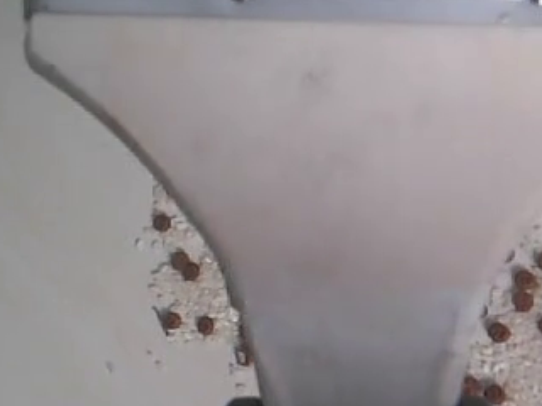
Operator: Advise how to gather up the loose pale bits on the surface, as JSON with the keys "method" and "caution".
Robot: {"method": "sweep them gently into a pile before scooping them up", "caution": "move slowly so that the light pieces do not scatter"}
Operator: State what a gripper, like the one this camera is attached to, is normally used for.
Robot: A gripper is normally used for grasping, holding and moving objects.
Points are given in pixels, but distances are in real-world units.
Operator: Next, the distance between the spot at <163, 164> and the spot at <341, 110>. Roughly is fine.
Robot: Roughly 2 cm.
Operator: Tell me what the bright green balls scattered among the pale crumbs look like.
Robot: The little balls among the pale crumbs are reddish-brown, not bright green.
